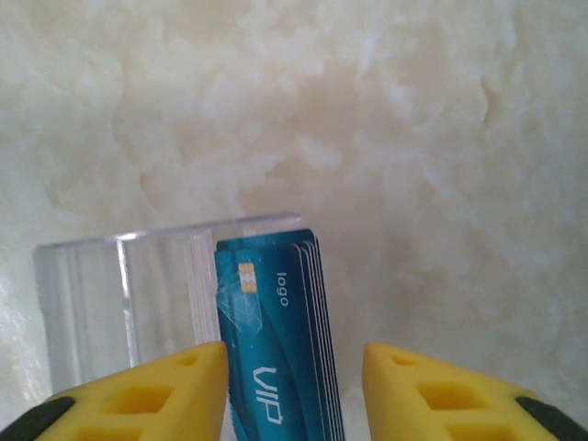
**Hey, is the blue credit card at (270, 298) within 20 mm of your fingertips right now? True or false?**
False

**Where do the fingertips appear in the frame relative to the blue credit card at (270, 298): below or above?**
Below

